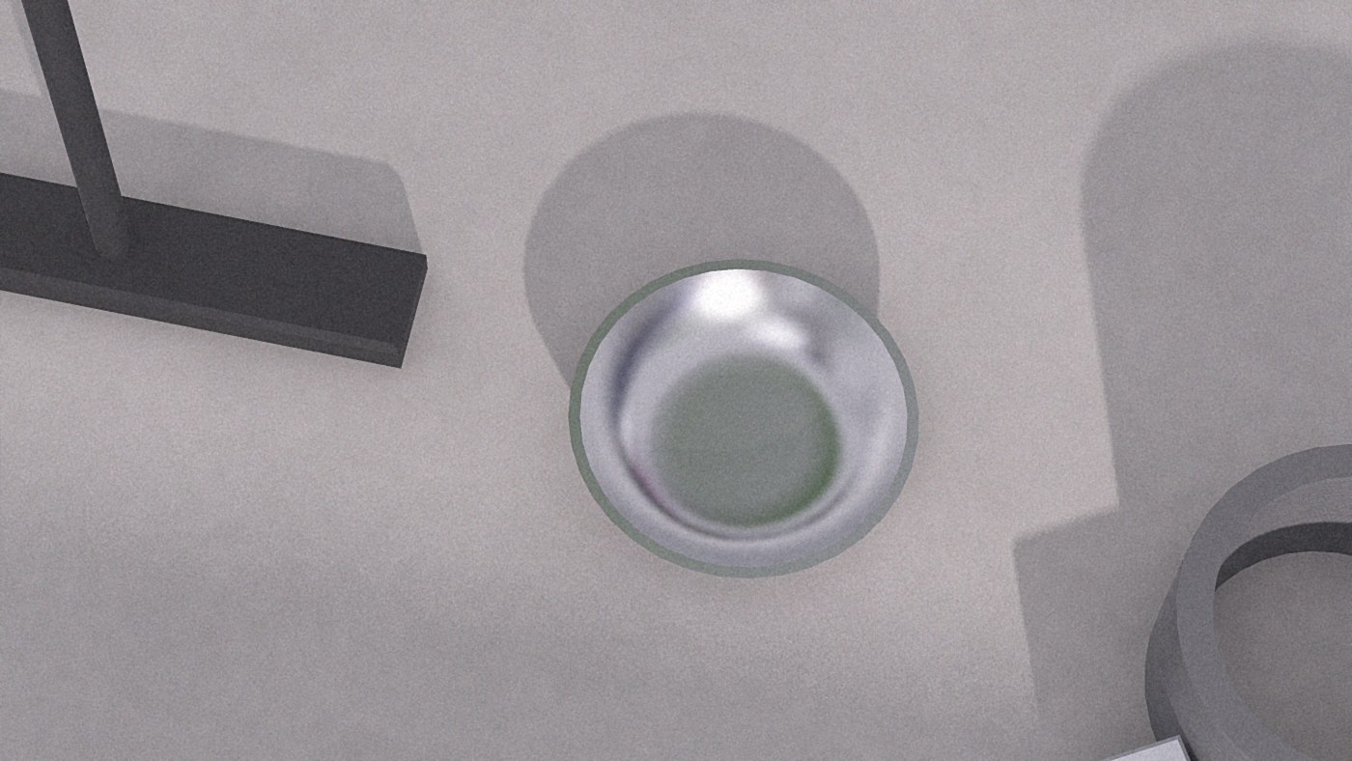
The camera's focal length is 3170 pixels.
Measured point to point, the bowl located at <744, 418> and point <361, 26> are 15.8 centimeters apart.
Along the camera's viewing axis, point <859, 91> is 86.9 centimeters out.
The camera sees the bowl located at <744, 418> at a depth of 82.2 centimeters.
